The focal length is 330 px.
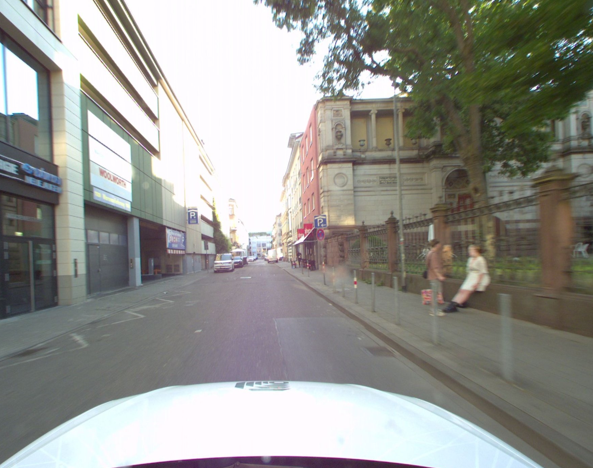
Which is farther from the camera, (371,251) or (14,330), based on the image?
(371,251)

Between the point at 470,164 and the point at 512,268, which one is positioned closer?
the point at 512,268

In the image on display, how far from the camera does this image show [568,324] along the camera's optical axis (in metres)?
5.59

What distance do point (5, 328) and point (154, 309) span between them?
3.68 metres

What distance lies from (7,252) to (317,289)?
10.6 metres

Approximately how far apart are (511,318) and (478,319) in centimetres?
52

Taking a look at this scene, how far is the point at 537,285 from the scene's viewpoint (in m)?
6.28

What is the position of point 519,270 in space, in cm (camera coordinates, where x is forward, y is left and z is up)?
(706, -433, -75)

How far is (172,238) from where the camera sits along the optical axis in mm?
25512

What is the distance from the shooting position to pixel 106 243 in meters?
15.0

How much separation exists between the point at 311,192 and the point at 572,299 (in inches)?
992

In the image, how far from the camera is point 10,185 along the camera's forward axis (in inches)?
340

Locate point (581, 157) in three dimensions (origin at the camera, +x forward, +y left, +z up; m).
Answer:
(27.09, -20.37, 5.33)

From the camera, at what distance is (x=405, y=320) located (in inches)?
269

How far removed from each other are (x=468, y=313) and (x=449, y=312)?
36 cm

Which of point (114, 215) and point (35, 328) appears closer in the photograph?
point (35, 328)

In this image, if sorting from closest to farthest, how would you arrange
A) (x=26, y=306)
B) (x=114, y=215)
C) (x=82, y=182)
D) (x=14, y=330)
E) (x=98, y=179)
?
(x=14, y=330) → (x=26, y=306) → (x=82, y=182) → (x=98, y=179) → (x=114, y=215)

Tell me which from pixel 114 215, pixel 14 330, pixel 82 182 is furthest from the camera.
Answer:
pixel 114 215

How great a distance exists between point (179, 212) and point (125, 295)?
628 inches

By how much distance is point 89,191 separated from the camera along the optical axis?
12868 millimetres

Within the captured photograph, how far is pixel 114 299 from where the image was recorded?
12.0 meters

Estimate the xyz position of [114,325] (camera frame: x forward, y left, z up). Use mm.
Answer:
(7458, 4495, -2213)

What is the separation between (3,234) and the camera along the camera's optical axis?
8.40 m
